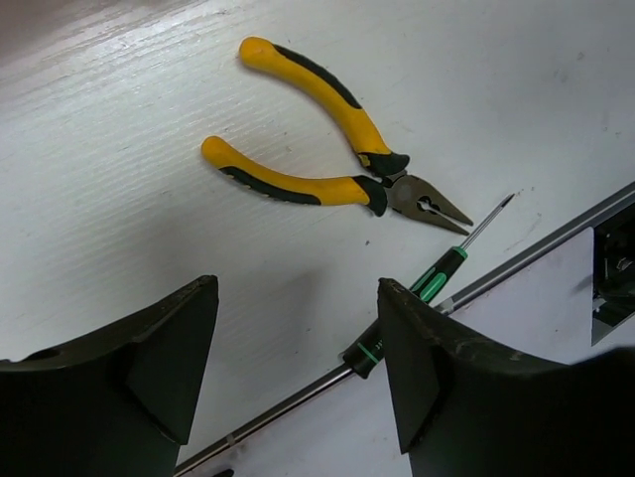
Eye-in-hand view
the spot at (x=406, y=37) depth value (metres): 0.189
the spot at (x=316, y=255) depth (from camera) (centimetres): 21.0
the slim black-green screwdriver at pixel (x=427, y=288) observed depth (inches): 9.2
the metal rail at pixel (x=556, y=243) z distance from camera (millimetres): 272
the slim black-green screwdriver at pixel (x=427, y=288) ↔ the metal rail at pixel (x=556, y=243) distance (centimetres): 11.4
